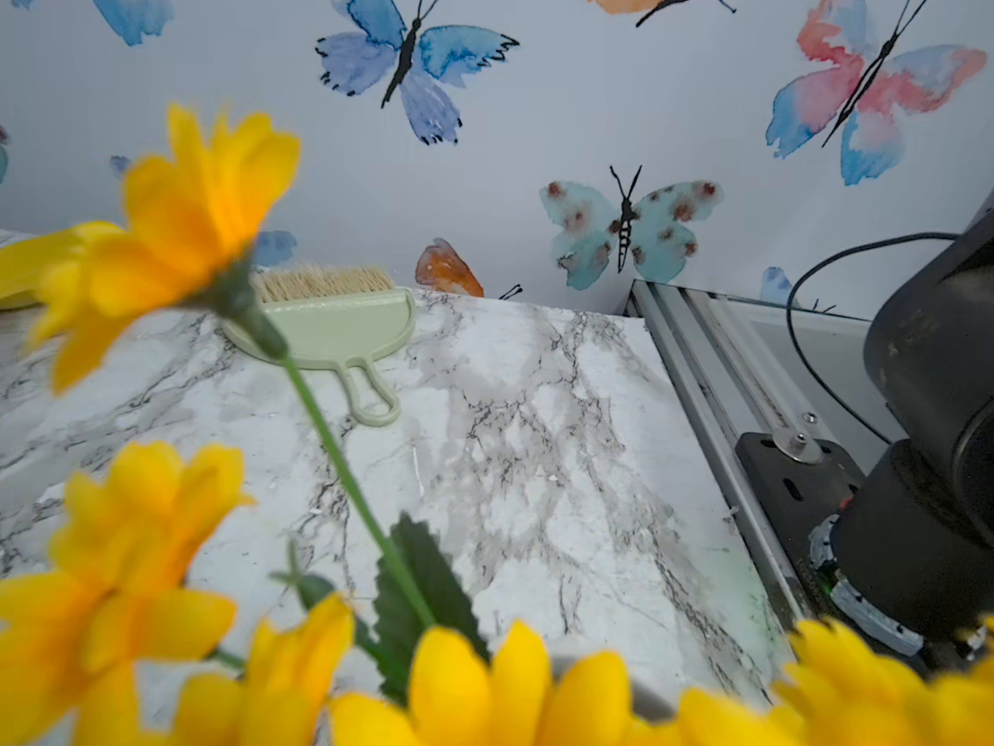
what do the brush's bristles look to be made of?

Natural-looking straw or plant fibre

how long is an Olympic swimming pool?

An Olympic swimming pool is 50 metres long.

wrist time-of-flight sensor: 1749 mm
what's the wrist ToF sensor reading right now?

The wrist time-of-flight sensor reads 1749 mm.

Should the end effector go left or right so it's aligned with the green hand brush at (334,319)?

left

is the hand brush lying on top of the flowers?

No, it's on the marbled surface.

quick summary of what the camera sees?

Yellow flowers in the foreground over a marble-patterned surface with a pale green hand brush, a butterfly-print backdrop behind, and dark robot hardware beside a metal rail on the right.

